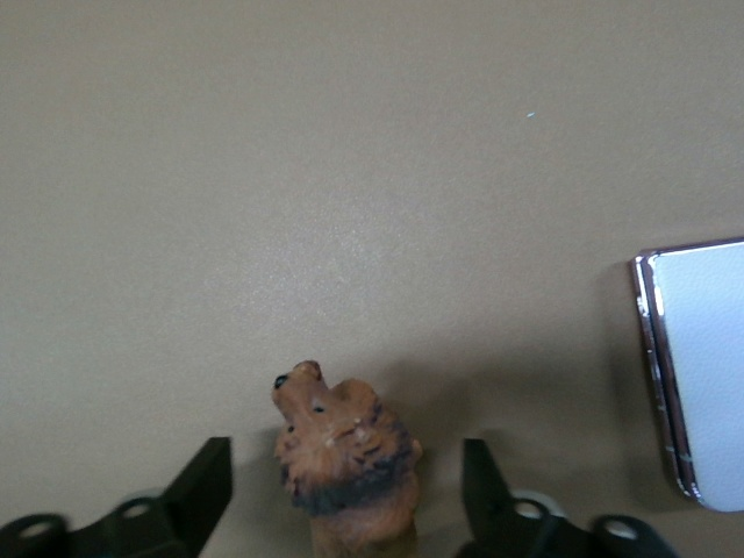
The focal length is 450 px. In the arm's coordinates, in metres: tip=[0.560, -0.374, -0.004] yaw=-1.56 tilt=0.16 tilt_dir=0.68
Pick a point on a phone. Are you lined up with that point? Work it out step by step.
Phone: pixel (698, 372)
Where the gripper would land: (347, 454)
Offset right in the picture ≈ 0.118 m
Offset up in the picture ≈ 0.030 m
Picture right, in the arm's axes = (cos(yaw), sin(yaw)) = (cos(-1.56), sin(-1.56)) = (0.011, -1.000)
Picture up, in the arm's axes = (-sin(yaw), cos(yaw)) = (1.000, 0.011)
Move = offset right × picture right + offset up × picture up = 0.118 × (0.011, -1.000) + 0.030 × (1.000, 0.011) = (0.031, -0.118) m
New position = tip + move = (0.560, -0.374) + (0.031, -0.118) = (0.591, -0.492) m
Length of the move = √(0.031² + (-0.118)²) = 0.122 m
Lined up (within 0.02 m)? 0.122 ≥ 0.02, so no
